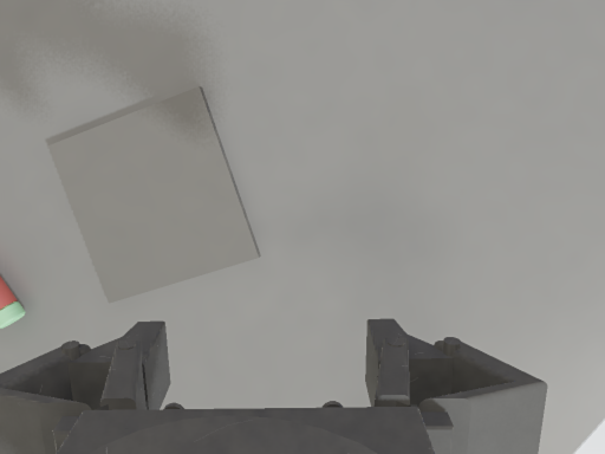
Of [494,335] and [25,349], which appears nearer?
[494,335]

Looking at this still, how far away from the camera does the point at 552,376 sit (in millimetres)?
257

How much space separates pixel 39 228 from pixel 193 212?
0.305 ft

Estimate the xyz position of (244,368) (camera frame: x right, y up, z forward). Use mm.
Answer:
(-32, -76, 286)

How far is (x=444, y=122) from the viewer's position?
24.6 centimetres

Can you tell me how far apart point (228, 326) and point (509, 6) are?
0.206 metres

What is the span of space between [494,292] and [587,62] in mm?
111

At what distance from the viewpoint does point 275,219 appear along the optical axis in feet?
0.882

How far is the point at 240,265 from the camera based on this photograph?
276mm

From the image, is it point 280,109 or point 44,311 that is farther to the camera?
point 44,311

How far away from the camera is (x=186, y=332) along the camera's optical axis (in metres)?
0.289

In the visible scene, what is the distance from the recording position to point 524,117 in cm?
24.0

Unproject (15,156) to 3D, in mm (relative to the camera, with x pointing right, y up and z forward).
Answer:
(-156, 38, 289)

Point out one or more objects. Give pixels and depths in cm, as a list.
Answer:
- tile (155, 196): 27.4 cm

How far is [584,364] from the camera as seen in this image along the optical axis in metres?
0.254

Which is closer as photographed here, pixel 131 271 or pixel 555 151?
pixel 555 151

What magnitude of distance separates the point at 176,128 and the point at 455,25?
141 millimetres

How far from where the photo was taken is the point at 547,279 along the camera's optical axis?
0.821 feet
